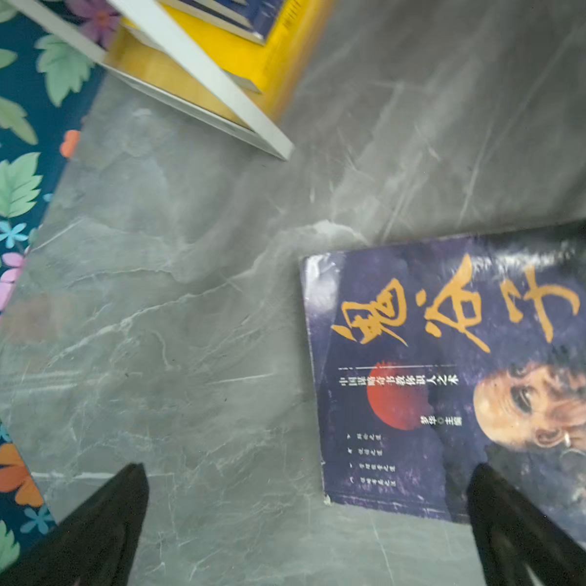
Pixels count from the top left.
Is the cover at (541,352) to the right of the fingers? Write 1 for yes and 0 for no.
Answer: 1
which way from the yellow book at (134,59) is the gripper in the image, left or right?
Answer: Right.
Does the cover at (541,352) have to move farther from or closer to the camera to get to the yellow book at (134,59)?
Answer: Farther.
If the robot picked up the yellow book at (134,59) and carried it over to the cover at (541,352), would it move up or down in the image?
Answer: Down.
